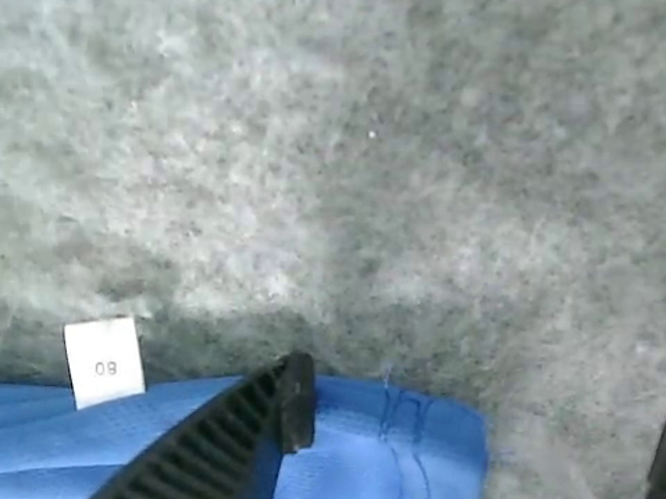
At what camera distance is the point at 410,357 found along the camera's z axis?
13.5 cm

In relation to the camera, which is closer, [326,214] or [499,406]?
[326,214]

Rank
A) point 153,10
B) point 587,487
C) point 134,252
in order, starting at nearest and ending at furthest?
1. point 153,10
2. point 134,252
3. point 587,487

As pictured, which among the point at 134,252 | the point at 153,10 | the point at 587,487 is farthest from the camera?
the point at 587,487

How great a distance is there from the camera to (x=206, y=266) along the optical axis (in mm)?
127

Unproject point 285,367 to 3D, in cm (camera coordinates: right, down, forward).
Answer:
(-0.9, 2.3, 12.3)

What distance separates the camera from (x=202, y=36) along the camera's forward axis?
0.346 ft

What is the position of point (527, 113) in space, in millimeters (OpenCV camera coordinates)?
(33, -23, 108)

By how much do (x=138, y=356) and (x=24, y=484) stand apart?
0.038 m

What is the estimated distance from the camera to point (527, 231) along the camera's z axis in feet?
0.389

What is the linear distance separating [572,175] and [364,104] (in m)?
0.040

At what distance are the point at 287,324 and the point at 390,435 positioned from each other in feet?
0.105

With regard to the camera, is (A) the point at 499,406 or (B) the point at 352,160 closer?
(B) the point at 352,160

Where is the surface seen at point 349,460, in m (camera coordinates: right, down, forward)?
(0.004, 0.047, 0.138)

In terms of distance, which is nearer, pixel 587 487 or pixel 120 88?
pixel 120 88

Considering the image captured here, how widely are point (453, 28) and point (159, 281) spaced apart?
0.075 meters

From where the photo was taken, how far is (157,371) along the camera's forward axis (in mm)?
141

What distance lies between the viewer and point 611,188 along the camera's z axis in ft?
0.371

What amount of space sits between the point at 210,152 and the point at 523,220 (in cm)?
5.9

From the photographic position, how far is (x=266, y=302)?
131mm

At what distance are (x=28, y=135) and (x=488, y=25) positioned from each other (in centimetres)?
8.2

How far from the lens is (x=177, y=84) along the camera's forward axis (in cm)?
10.9

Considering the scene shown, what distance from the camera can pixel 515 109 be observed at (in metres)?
0.107
